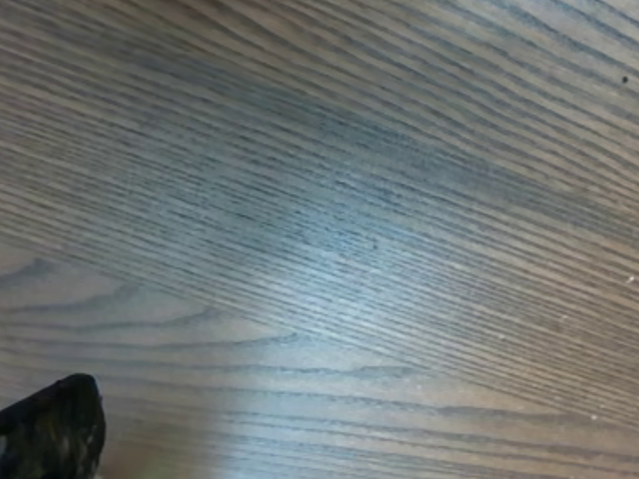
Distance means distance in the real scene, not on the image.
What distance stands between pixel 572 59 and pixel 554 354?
0.381 feet

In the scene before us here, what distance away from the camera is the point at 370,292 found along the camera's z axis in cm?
20.6

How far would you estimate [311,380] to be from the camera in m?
0.234

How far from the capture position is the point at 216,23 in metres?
0.160

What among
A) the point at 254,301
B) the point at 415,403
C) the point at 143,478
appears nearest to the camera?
the point at 254,301

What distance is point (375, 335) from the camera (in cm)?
21.7

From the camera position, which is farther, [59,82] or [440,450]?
[440,450]

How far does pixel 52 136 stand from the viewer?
7.32 inches

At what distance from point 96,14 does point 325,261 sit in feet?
0.339

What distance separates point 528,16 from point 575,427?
0.574 feet

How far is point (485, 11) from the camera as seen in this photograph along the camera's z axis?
0.488ft

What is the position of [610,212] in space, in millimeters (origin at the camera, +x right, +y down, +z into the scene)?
(97, -9, 177)

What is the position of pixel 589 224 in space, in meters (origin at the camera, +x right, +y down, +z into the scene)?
(0.091, -0.005, 0.181)

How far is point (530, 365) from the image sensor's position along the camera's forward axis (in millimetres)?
218

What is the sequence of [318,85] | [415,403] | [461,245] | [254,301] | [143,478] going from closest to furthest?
[318,85] → [461,245] → [254,301] → [415,403] → [143,478]

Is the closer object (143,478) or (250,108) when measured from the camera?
(250,108)

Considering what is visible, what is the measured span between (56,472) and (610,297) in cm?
18.0

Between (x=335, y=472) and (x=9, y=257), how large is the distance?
0.536 feet

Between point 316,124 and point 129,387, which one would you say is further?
point 129,387

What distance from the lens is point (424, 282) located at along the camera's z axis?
201mm

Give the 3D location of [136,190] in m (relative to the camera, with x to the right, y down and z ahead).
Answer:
(-0.060, -0.017, 0.193)

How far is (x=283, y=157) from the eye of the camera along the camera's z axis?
18.0 centimetres

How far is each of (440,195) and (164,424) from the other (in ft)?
0.526
